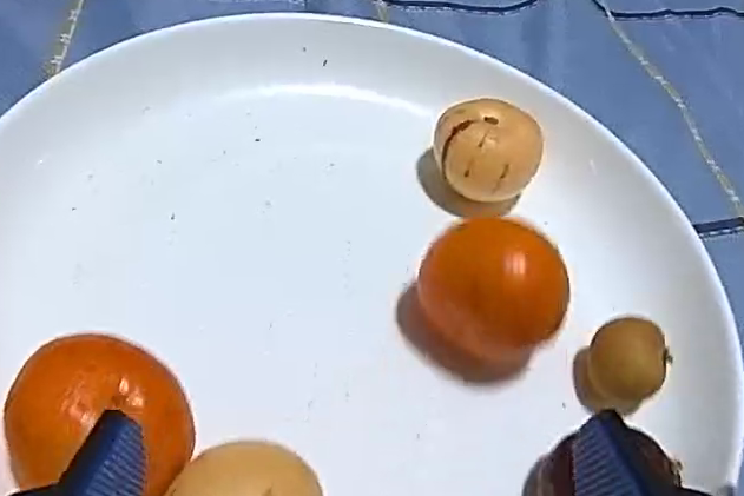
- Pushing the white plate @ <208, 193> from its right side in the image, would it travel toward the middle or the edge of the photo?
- The edge.
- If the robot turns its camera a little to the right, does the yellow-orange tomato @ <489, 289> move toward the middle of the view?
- Yes.
